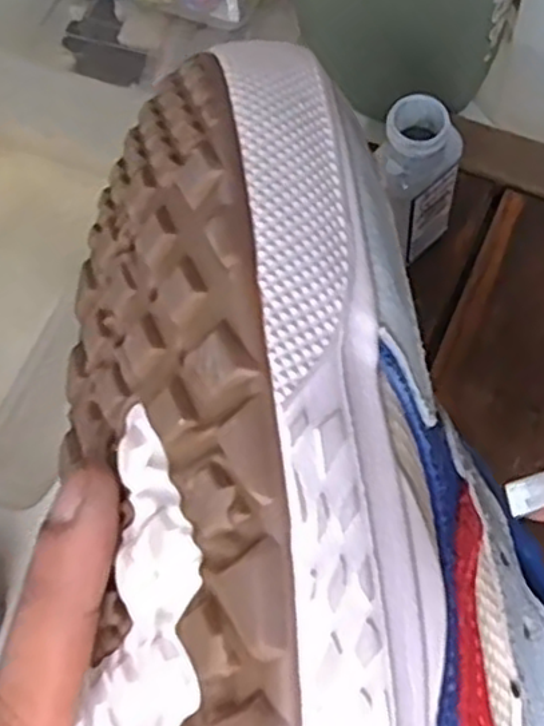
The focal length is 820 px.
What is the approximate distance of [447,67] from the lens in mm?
429

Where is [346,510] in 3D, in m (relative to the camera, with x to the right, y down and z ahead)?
(0.012, 0.021, 0.123)

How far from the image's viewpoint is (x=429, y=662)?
136mm

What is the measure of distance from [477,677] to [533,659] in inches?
1.00

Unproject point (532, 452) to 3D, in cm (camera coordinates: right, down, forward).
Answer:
(12.5, 4.2, 38.5)

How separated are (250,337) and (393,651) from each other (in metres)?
0.05

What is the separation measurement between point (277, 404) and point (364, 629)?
34 mm

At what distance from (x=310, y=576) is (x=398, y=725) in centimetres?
2.9

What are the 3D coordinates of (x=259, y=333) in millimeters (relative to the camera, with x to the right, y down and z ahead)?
(-1, -5, 123)

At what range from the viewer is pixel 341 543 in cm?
12.1

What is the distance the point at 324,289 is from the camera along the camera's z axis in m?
0.13

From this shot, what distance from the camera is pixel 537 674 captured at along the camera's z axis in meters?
0.18

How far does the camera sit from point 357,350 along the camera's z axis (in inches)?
5.27

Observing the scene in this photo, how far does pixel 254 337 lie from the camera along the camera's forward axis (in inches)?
4.85

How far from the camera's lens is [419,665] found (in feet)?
0.44

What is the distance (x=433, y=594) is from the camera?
0.451ft

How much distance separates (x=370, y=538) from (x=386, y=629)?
1.3 centimetres

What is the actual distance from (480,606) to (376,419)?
0.06m
